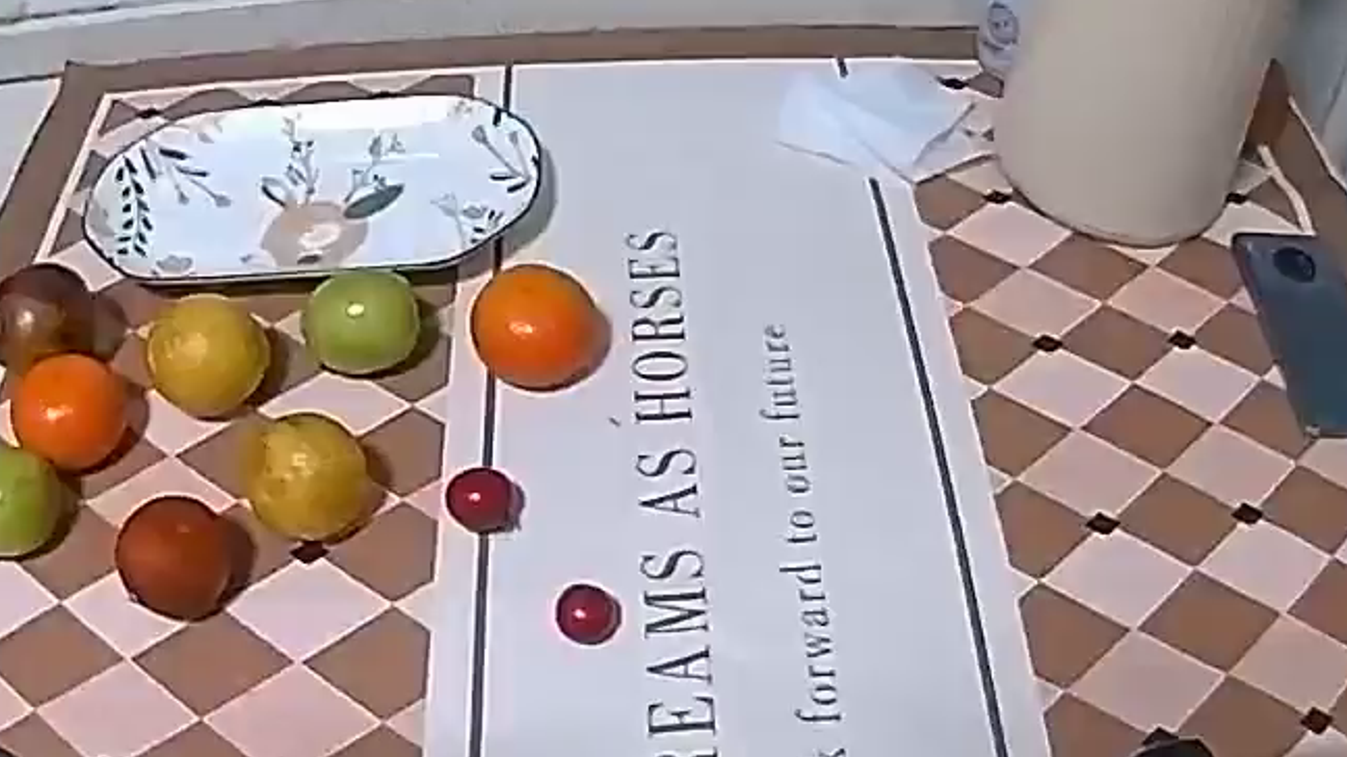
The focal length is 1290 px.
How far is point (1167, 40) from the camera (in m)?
0.615
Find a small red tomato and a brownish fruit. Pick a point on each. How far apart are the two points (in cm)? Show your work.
Small red tomato: pixel (481, 493), depth ≈ 59.6 cm
Brownish fruit: pixel (181, 560), depth ≈ 55.4 cm
Gap across the image ≈ 13.5 cm
Depth gap = 59.6 − 55.4 = 4.2 cm
Total distance = √(gap across the image² + depth gap²) = √(13.5² + 4.2²) = 14.1 cm
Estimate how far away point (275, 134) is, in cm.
79.6
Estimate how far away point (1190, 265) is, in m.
0.703
